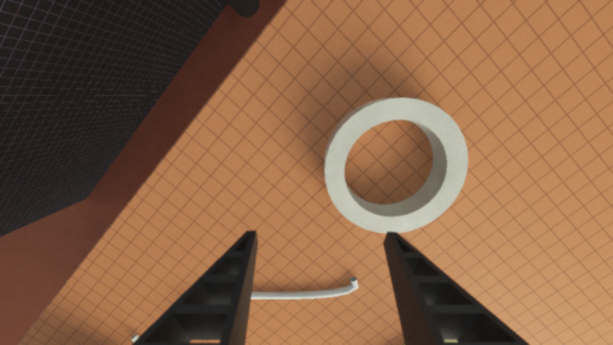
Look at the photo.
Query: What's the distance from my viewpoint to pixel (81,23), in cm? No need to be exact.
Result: Pixel (81,23) sits about 49cm away.
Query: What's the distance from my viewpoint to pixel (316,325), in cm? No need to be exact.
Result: Pixel (316,325) sits about 27cm away.
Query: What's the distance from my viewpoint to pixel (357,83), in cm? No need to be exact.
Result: Pixel (357,83) sits about 20cm away.
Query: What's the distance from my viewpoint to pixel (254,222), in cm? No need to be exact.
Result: Pixel (254,222) sits about 23cm away.
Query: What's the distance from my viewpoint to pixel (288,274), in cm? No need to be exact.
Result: Pixel (288,274) sits about 25cm away.
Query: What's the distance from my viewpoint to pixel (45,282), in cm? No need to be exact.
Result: Pixel (45,282) sits about 121cm away.
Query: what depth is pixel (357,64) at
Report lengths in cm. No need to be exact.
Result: 19cm or so.
